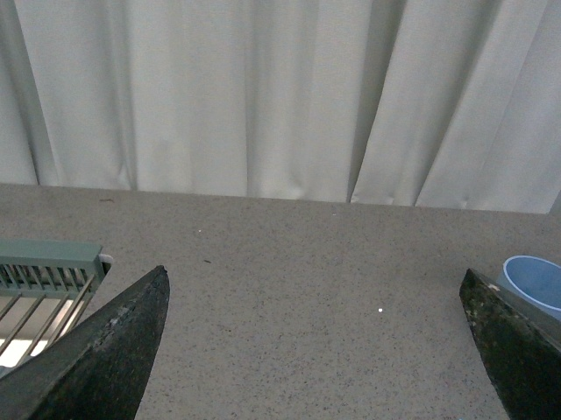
- depth of the grey-green rack at [48, 276]: 491 mm
- depth to point [301, 250]: 544 mm
- point [107, 119] camera range: 615 mm
- nearer item, the cup at [535, 282] vs point [340, 120]: The cup at [535, 282]
- point [135, 220] depth value: 594 mm
- range to point [473, 161]: 614 mm
